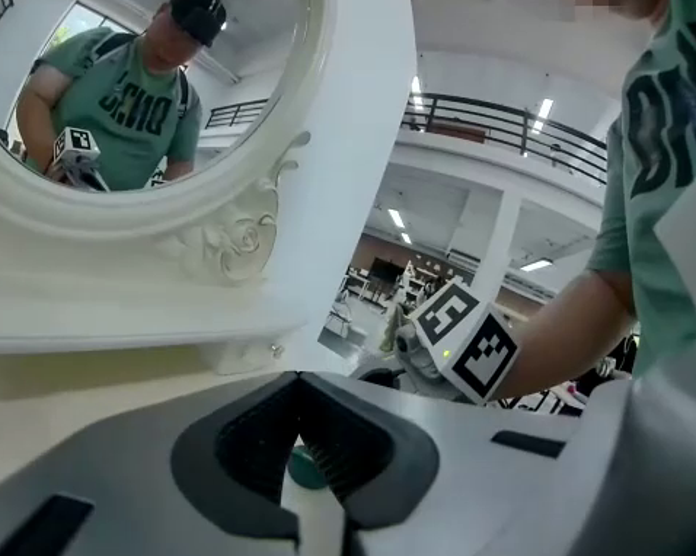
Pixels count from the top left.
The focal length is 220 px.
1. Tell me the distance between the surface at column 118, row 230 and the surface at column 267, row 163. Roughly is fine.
24 cm
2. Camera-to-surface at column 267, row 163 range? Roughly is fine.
31 cm
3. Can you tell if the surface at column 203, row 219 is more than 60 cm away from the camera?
no
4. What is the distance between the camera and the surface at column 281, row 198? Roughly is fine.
38 cm
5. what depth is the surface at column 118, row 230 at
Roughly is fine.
15 cm
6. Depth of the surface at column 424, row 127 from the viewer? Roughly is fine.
298 cm
